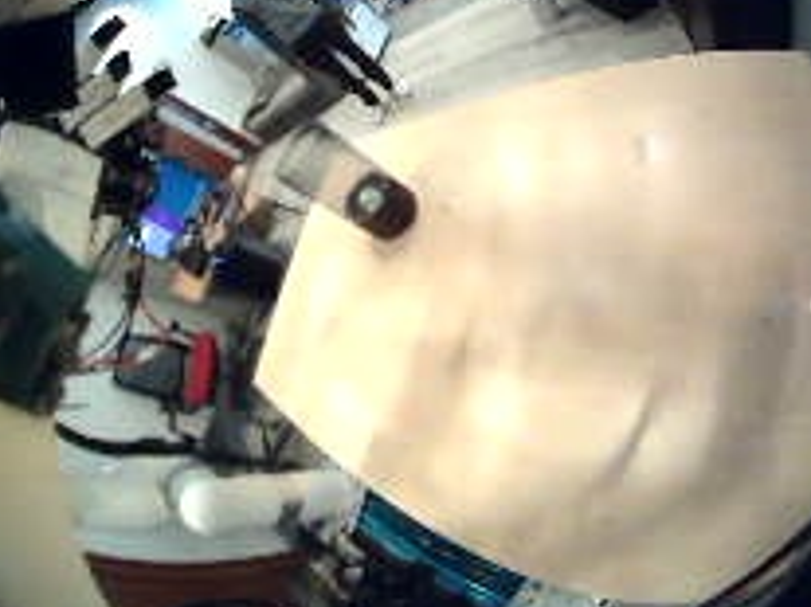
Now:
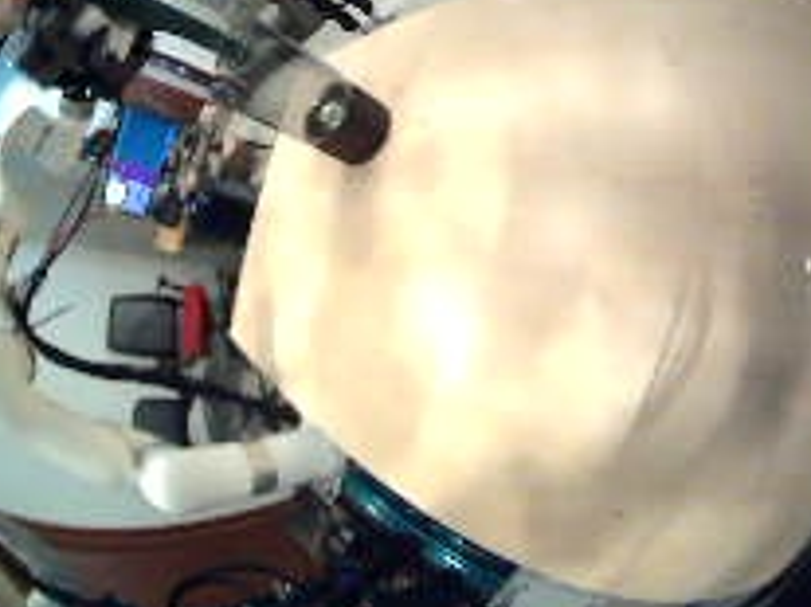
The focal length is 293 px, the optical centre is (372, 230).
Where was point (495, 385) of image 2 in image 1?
[508, 431]
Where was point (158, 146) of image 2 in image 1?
[186, 198]
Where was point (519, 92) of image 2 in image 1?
[529, 188]
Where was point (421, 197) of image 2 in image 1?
[446, 273]
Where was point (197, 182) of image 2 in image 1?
[225, 236]
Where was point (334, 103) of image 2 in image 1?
[372, 190]
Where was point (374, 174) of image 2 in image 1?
[403, 250]
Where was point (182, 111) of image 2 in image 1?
[211, 167]
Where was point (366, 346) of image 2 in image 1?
[394, 400]
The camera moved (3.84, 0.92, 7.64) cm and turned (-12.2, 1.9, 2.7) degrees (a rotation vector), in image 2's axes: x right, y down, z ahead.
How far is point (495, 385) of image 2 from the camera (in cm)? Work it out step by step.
Match in image 1: (508, 431)
Lens distortion: too large to triangulate
Estimated depth: about 26.4 cm
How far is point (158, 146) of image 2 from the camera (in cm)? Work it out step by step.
Match in image 1: (186, 198)
Lens distortion: too large to triangulate
Estimated depth: about 150.5 cm
